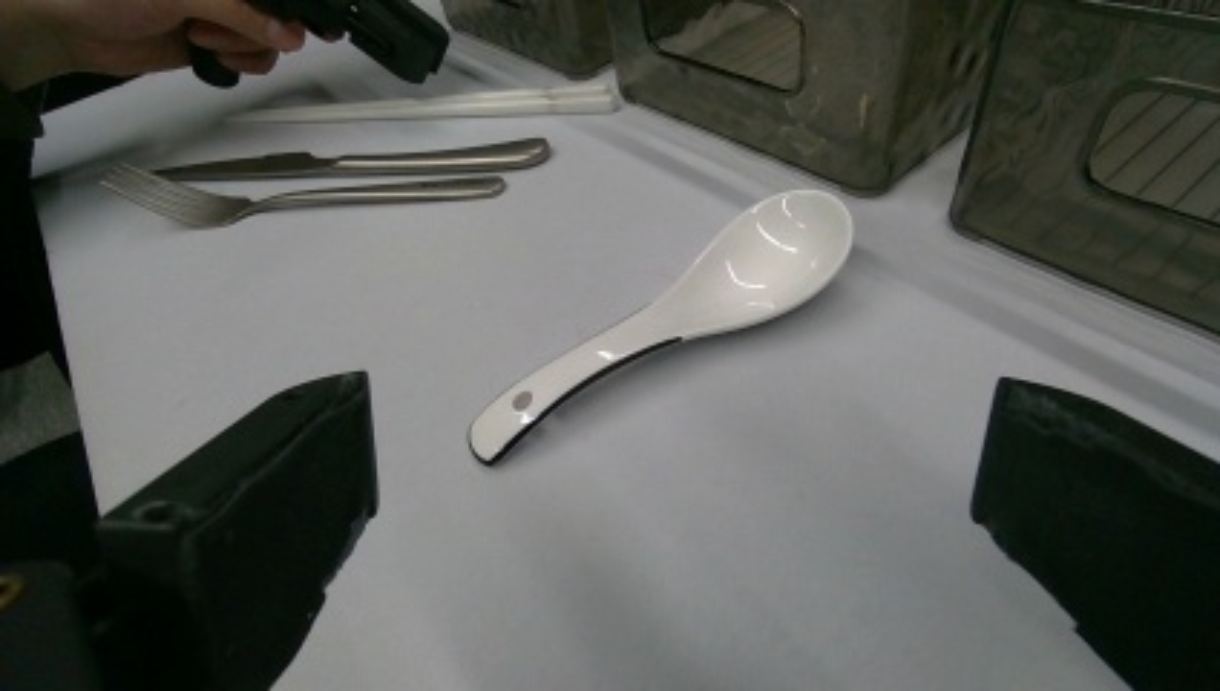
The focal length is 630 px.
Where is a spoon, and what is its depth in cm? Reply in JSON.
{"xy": [772, 257], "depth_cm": 20.2}
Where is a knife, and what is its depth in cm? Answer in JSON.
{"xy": [519, 154], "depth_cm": 28.5}
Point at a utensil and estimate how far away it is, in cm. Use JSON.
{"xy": [585, 99], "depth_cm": 31.6}
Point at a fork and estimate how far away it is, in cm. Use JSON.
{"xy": [205, 208], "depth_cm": 30.4}
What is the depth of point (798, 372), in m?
0.181
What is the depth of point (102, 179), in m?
0.337
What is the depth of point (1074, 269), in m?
0.185
